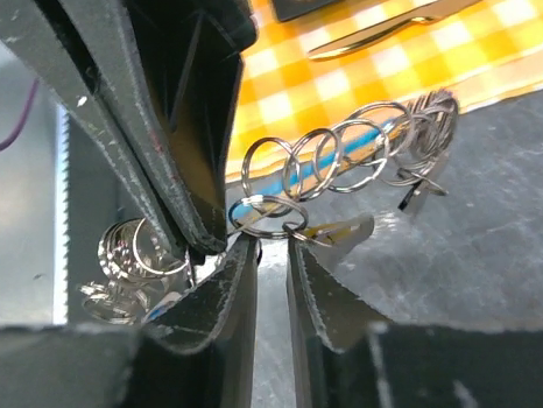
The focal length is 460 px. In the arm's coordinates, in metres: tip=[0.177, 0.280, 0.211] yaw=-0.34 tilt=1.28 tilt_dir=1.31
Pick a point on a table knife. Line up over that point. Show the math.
Table knife: pixel (432, 11)
Spot straight below the gripper: (350, 313)
Offset right in the picture ~ 0.089 m
Offset up in the picture ~ 0.241 m
Picture right, in the arm's axes = (cos(yaw), sin(yaw)) = (cos(-0.34), sin(-0.34)) = (0.943, -0.333)
Picture up, in the arm's axes = (-sin(yaw), cos(yaw)) = (0.333, 0.943)
Move = offset right * picture right + offset up * picture up = 0.089 * (0.943, -0.333) + 0.241 * (0.333, 0.943) = (0.164, 0.198) m
Target = tip + move = (0.177, 0.280) + (0.164, 0.198) = (0.341, 0.478) m
Distance to move = sqrt(0.164**2 + 0.198**2) = 0.257 m
Lined up to begin with (within 0.02 m)? 0.257 >= 0.02, so no
